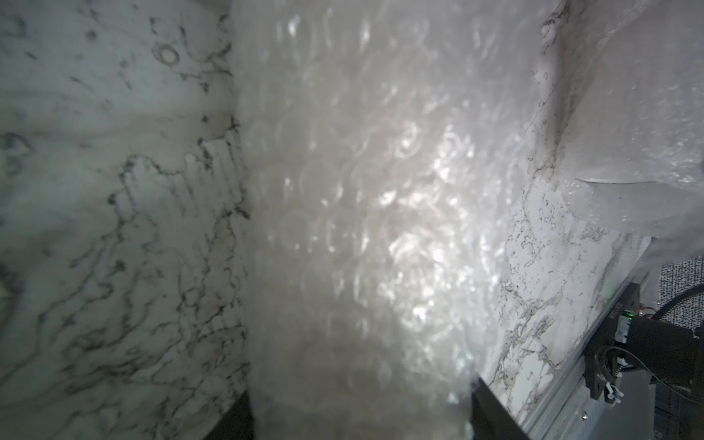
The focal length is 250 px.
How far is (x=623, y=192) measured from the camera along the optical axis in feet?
0.63

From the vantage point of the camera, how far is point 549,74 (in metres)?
0.18

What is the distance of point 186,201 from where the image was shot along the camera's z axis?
7.5 centimetres

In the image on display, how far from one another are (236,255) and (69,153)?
0.05 m

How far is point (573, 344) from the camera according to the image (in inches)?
10.81

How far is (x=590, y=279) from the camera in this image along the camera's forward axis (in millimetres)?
281

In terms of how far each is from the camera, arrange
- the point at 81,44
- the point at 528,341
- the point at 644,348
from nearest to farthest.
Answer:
1. the point at 81,44
2. the point at 528,341
3. the point at 644,348

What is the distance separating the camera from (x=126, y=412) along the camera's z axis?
0.237 feet

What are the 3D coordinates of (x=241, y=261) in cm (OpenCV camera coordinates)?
(-4.0, 1.2, 8.4)

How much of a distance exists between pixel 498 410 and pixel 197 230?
0.10 meters

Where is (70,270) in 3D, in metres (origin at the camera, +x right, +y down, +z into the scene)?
(-0.074, 0.012, 0.064)

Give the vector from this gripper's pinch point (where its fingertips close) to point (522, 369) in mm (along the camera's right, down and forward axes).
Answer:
(144, 69, 118)

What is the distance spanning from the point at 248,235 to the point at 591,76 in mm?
263

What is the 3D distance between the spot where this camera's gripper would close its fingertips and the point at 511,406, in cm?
19.9

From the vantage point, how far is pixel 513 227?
179mm

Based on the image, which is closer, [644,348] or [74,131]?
[74,131]

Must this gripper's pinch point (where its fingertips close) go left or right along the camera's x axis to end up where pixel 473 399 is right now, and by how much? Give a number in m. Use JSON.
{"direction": "right", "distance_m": 0.030}

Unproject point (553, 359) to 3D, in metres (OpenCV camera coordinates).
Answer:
(0.199, 0.130, 0.248)

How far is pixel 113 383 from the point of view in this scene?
0.07 metres

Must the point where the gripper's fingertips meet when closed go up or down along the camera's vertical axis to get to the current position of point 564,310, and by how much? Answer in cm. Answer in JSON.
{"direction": "down", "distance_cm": 3.3}

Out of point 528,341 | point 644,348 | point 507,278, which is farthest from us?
point 644,348

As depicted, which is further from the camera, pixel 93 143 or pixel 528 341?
pixel 528 341

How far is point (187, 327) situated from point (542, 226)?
24.4 centimetres

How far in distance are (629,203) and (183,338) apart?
30.3cm

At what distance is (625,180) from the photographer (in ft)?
0.60

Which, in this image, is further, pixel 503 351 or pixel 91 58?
pixel 503 351

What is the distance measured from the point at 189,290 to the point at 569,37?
28.8 centimetres
